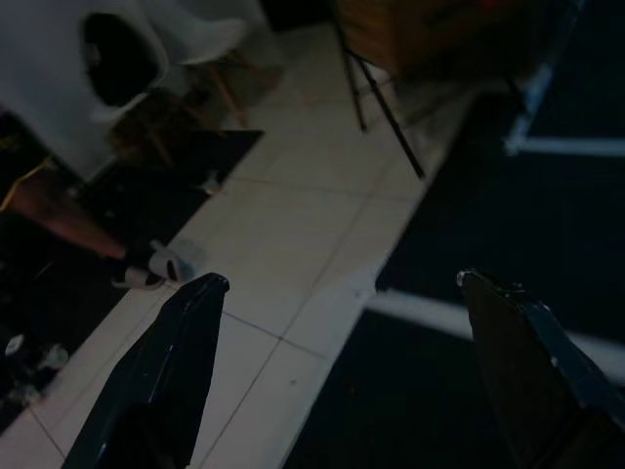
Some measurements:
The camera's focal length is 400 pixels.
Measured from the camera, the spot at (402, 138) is 125.3 centimeters away.
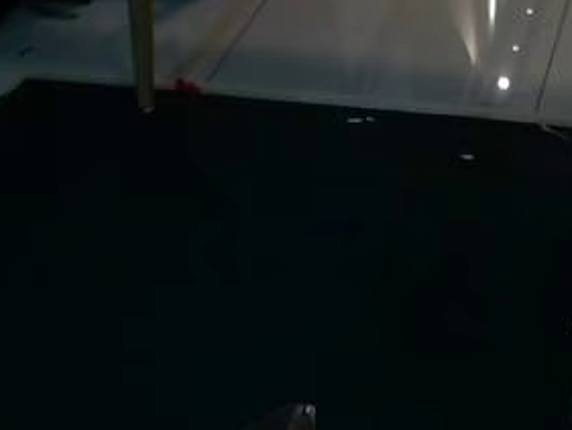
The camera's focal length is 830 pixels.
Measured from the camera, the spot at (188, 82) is 152.9 centimeters away.
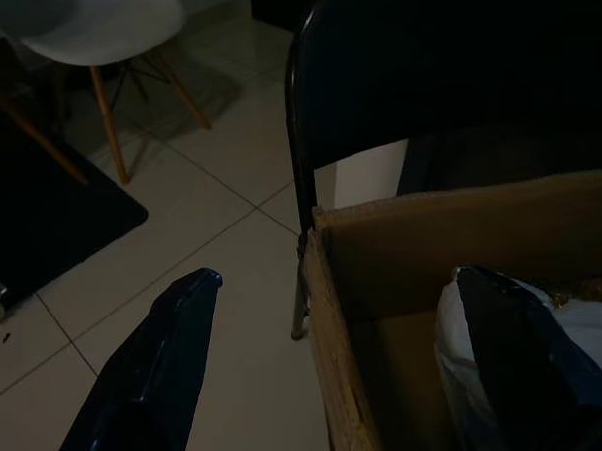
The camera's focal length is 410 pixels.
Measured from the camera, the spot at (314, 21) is 36.1 centimeters away.
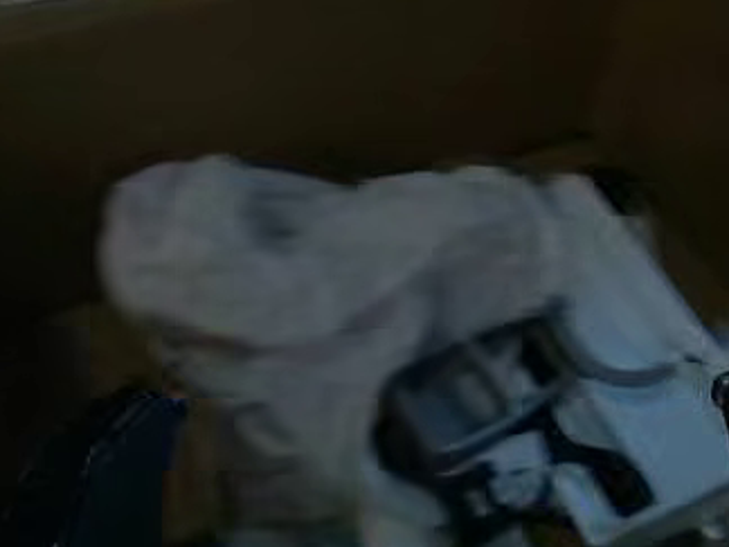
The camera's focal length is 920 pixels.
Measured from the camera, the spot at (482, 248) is 40.3 centimeters away.
